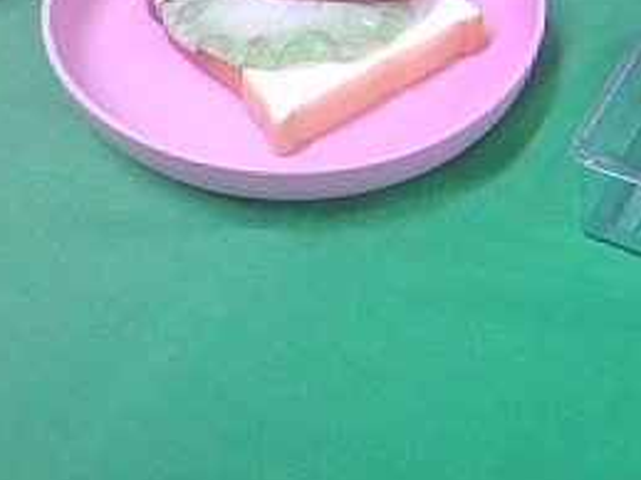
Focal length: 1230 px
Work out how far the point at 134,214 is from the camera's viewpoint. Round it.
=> 48 centimetres
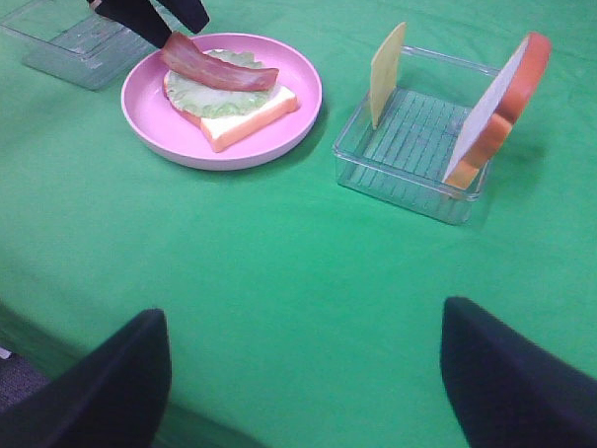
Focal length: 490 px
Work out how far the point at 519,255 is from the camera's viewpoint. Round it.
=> 42 centimetres
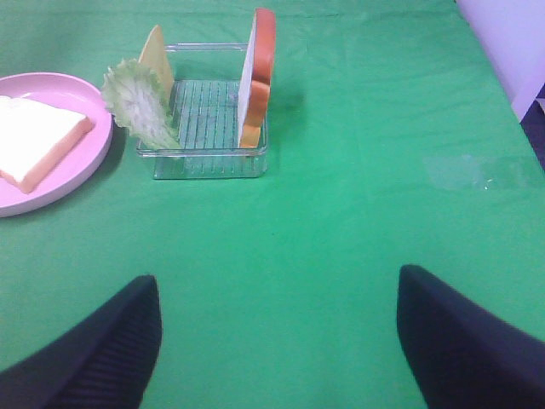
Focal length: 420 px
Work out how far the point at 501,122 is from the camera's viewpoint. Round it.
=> 52 centimetres
